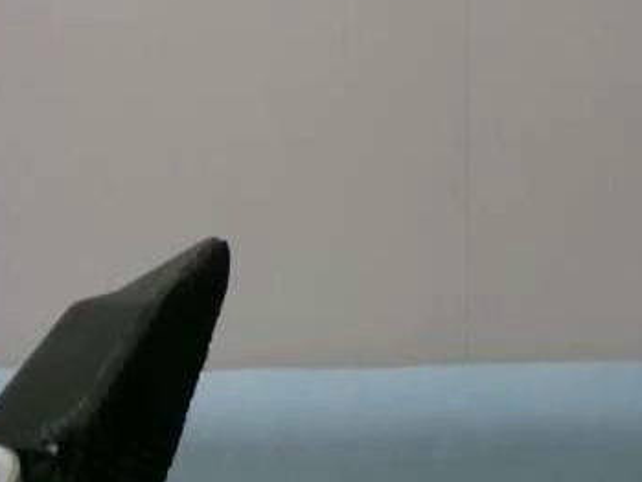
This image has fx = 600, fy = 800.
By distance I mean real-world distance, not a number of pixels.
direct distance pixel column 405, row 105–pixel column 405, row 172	5.6 centimeters
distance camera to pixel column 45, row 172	73.2 centimeters
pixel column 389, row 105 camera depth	67.8 centimeters
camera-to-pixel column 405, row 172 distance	68.0 centimeters
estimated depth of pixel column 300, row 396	61.5 centimeters
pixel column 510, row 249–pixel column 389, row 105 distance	18.7 centimeters
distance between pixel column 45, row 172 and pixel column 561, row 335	61.1 centimeters
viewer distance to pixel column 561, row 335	66.5 centimeters
